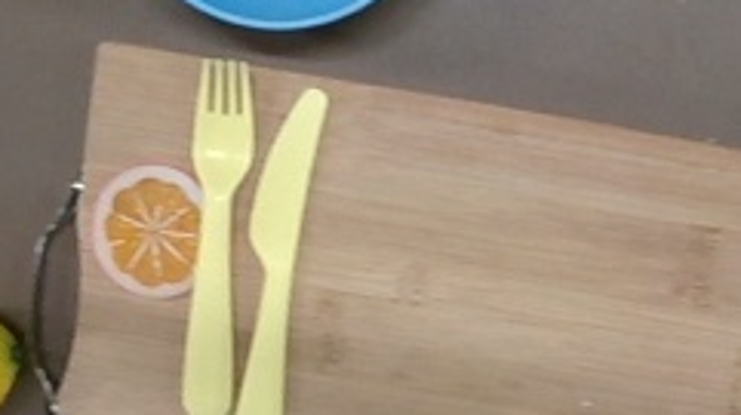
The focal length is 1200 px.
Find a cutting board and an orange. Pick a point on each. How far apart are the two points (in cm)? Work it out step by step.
Cutting board: pixel (554, 318), depth ≈ 52.7 cm
Orange: pixel (146, 225), depth ≈ 52.0 cm
Gap in the image plane ≈ 18.3 cm
Depth gap = 52.7 - 52.0 = 0.7 cm
Straight-line distance = √(gap in the image plane² + depth gap²) = √(18.3² + 0.7²) = 18.3 cm
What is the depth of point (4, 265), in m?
0.54
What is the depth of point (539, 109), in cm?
52.4
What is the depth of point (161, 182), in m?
0.52
